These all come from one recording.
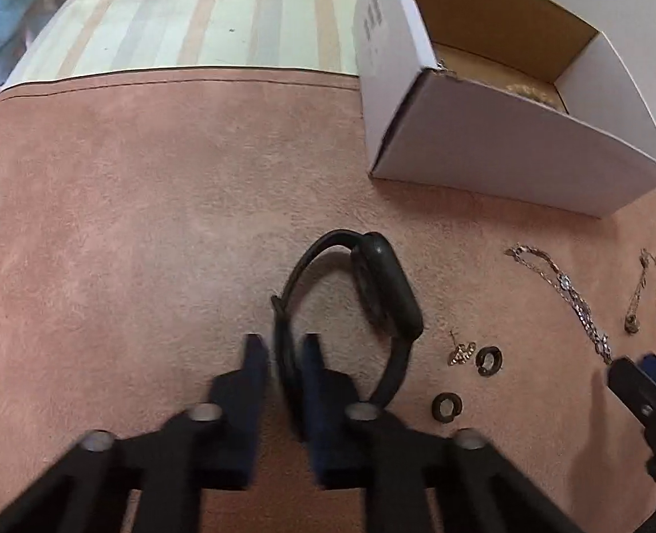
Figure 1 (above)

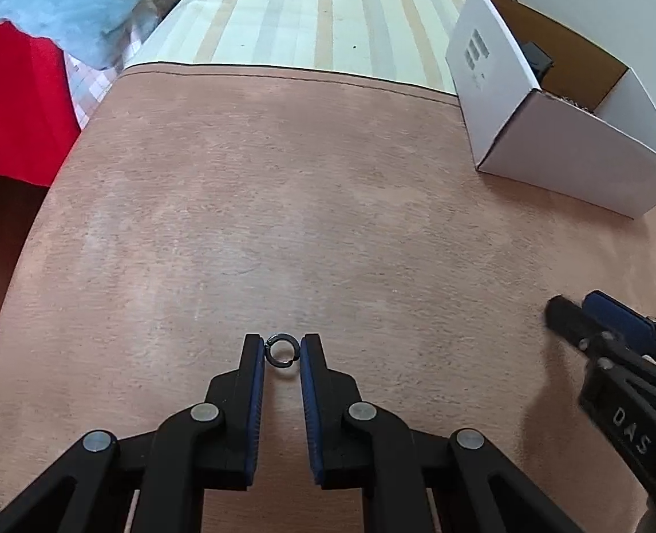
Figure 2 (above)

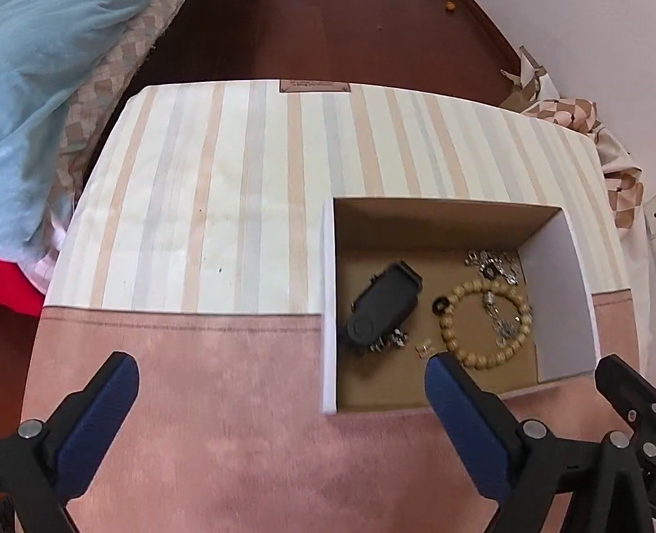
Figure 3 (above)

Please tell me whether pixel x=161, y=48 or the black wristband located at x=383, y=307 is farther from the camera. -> pixel x=161, y=48
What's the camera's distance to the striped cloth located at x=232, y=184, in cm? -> approximately 28.6 cm
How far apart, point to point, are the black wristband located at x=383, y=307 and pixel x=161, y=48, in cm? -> approximately 135.6 cm
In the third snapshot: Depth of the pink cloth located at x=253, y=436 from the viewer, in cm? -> approximately 21.3 cm
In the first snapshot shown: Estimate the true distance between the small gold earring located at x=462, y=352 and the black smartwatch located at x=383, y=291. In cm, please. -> approximately 6.0 cm
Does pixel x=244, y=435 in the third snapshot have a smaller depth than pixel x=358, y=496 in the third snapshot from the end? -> no
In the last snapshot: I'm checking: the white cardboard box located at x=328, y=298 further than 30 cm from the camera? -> no
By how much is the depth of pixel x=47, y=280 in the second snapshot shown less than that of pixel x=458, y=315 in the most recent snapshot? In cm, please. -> 11.8 cm
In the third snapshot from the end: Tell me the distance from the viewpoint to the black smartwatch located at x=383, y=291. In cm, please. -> approximately 11.3 cm
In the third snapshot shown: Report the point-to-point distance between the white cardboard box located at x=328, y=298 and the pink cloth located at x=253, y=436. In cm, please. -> approximately 11.4 cm
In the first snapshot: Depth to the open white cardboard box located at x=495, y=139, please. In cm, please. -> approximately 12.0 cm
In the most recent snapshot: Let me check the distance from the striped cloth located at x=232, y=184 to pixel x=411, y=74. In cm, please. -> approximately 100.3 cm
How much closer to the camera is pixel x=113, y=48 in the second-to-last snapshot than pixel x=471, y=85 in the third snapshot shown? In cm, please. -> 80.3 cm
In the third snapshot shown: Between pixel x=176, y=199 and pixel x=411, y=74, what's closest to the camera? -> pixel x=176, y=199
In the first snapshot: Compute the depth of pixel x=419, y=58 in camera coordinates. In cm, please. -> approximately 9.1 cm
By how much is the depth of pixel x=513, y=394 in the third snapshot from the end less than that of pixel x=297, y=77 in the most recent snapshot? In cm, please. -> 83.8 cm
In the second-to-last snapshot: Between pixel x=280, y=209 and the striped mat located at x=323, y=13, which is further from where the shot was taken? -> the striped mat located at x=323, y=13
